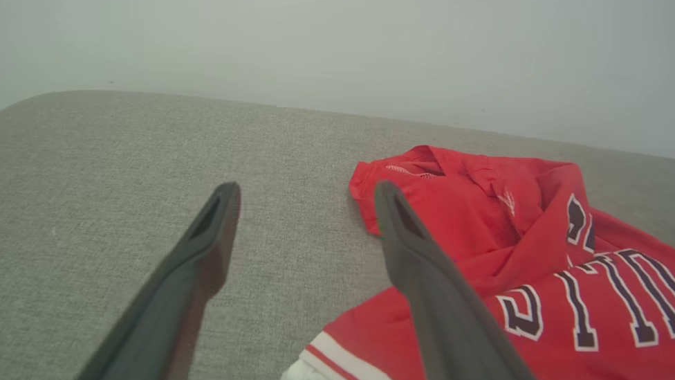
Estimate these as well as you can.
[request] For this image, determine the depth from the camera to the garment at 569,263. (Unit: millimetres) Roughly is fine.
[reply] 220
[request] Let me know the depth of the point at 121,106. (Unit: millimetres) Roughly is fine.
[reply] 384
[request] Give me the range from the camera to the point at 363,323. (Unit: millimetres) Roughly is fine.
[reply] 190
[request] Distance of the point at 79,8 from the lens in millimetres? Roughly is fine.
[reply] 492
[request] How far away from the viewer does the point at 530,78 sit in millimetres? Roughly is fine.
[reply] 596
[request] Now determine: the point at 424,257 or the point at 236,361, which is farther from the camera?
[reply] point at 236,361
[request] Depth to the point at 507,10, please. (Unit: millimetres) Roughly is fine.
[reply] 525
